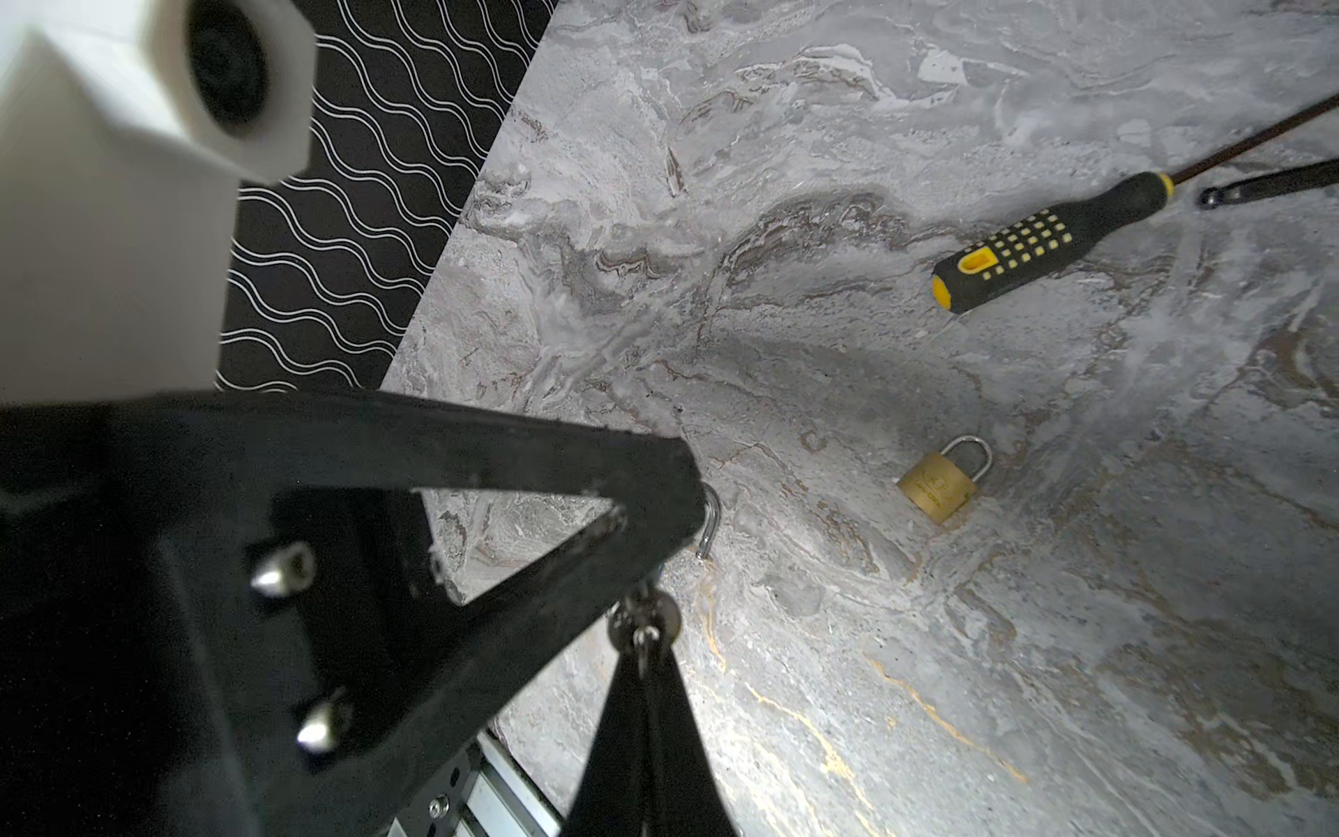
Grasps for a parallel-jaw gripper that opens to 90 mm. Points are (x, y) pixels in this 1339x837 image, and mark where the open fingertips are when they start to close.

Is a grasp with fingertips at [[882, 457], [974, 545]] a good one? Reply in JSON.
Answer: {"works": true}

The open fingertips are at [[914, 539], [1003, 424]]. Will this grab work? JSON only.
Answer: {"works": true}

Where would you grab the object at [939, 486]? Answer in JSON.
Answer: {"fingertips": [[913, 438], [995, 519]]}

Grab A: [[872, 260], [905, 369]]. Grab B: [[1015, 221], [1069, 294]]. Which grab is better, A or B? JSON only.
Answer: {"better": "B", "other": "misses"}

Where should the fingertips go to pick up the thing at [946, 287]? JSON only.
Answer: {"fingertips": [[988, 221], [1069, 309]]}

